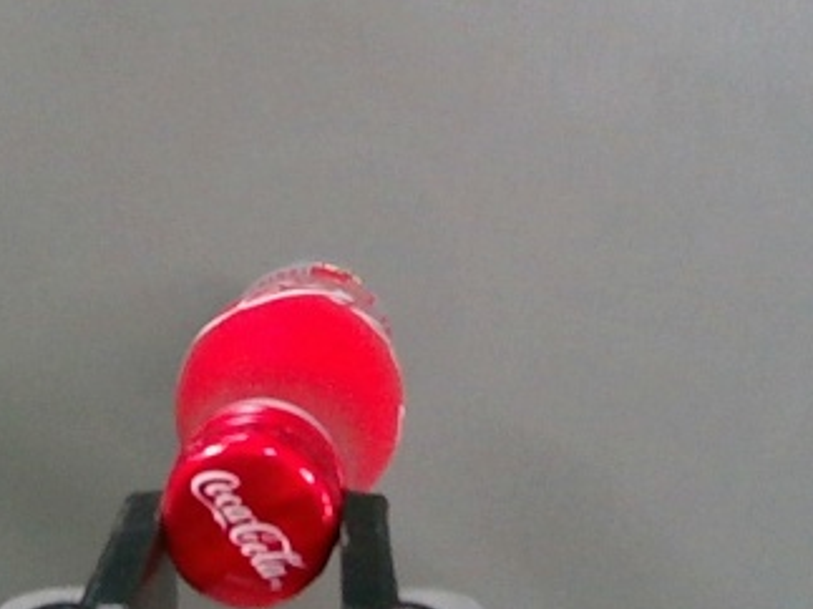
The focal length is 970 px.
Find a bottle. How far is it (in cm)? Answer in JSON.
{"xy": [283, 446], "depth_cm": 12.6}
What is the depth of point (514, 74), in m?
0.409
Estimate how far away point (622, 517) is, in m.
0.440
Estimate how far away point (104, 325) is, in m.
0.458
